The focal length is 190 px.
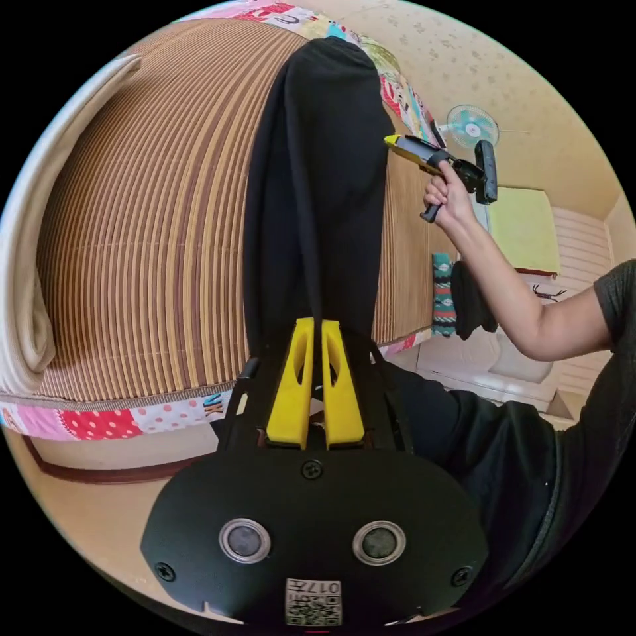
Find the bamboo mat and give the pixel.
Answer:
[152,232]

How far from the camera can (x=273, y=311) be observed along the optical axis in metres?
0.258

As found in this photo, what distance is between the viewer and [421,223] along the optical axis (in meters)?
0.650

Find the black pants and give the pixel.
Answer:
[318, 199]
